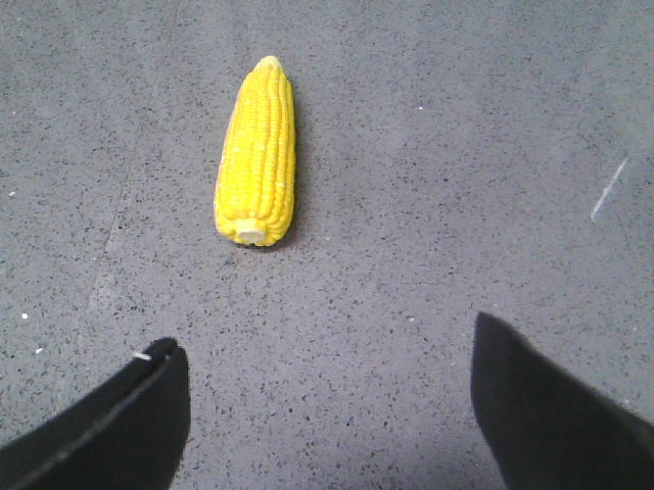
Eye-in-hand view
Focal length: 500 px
**Question:** Relative to my gripper, is the corn on the left or the right?
**Answer:** left

**Question:** After going 50 centimeters forward, am I still short of the corn? Reply YES or NO.
**Answer:** NO

